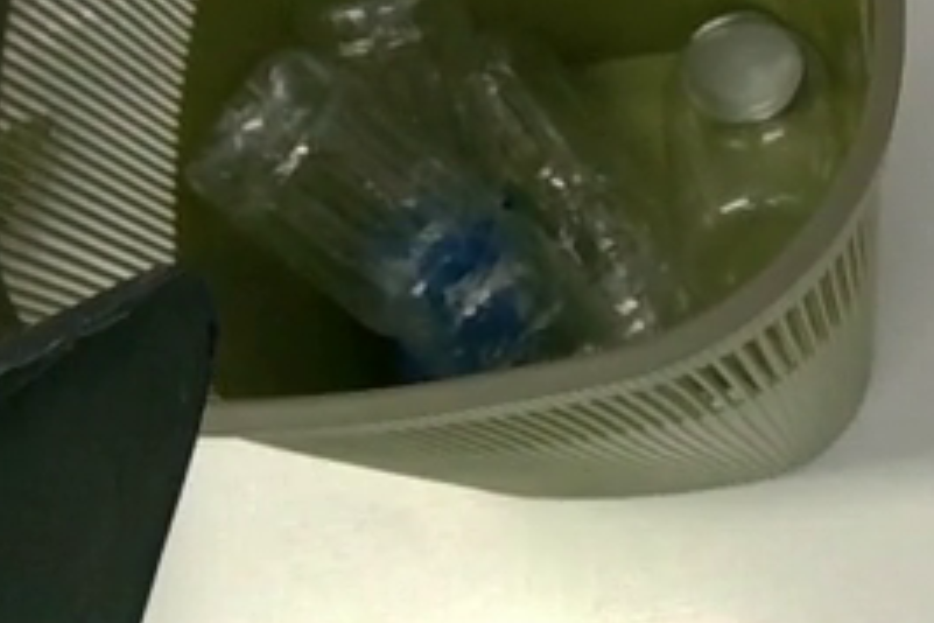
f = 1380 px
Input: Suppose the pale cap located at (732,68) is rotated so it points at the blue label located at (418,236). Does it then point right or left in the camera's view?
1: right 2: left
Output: 2: left
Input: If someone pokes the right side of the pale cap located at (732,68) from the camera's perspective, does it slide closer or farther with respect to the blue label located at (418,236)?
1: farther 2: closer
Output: 2: closer
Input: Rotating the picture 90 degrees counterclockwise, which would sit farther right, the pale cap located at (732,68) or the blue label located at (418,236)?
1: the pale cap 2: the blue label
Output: 2: the blue label
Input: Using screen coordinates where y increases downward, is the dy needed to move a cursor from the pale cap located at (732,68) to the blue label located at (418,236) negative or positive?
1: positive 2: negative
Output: 1: positive
